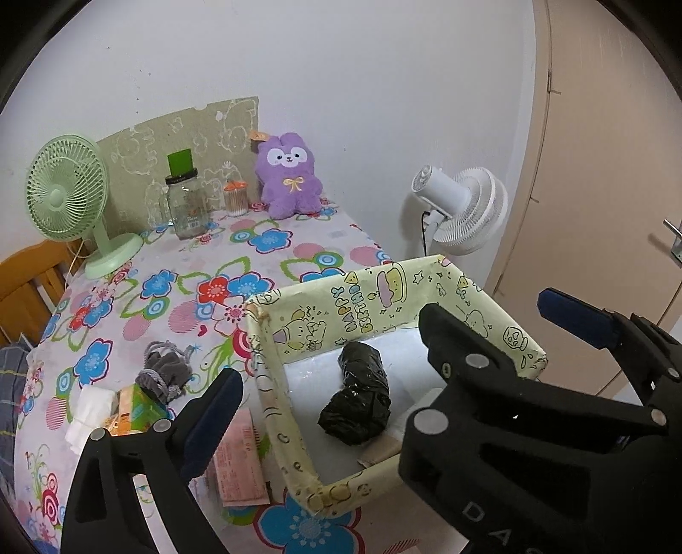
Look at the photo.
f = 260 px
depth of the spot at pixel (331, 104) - 540 mm
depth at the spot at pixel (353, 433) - 184 mm
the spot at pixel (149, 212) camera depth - 517 mm
